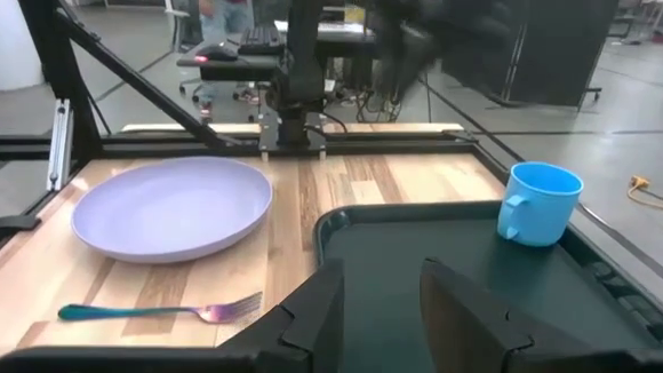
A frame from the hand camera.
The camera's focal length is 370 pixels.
The span of the cup seen at x=529, y=204 from edge to edge is 82mm.
Of the blue iridescent fork seen at x=214, y=314 and the tray seen at x=557, y=280, the camera is closer to the blue iridescent fork.
